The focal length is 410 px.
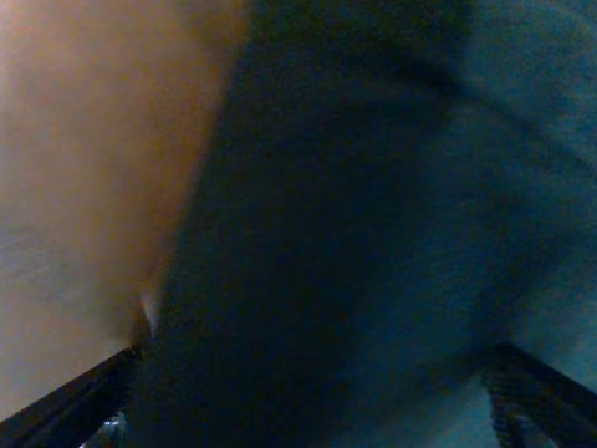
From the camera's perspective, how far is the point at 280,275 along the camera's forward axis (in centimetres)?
10.1

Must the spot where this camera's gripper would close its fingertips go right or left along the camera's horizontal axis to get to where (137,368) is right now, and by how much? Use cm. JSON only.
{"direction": "left", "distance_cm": 3.8}

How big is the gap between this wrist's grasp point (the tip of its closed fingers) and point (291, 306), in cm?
1.6

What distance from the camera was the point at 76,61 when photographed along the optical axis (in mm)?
78

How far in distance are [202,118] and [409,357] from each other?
3.30 inches

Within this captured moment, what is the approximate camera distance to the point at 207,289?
9.8 cm

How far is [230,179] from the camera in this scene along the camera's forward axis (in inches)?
3.72

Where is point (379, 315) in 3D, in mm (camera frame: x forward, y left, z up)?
(108, -22, -25)

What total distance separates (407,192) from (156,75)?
64 millimetres

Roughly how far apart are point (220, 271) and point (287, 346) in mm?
27

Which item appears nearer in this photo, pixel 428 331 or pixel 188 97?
pixel 188 97

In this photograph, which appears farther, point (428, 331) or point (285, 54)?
point (428, 331)

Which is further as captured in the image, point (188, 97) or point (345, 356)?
point (345, 356)

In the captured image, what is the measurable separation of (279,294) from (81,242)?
0.046m

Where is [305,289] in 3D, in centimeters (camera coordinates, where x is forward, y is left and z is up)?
(10.3, -0.2, -1.7)

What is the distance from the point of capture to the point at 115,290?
9.2 centimetres

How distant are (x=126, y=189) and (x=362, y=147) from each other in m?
0.055

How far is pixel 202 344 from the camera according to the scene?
0.101 metres

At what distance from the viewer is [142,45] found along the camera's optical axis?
81 mm

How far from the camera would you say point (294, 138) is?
0.312 ft

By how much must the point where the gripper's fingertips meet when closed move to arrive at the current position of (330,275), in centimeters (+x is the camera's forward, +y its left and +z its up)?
(0.8, -0.6, 2.1)

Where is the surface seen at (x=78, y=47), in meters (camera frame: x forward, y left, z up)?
(0.077, 0.042, 0.033)

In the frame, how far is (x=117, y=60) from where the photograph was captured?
8.0 centimetres

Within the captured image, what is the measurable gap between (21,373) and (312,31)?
99 millimetres
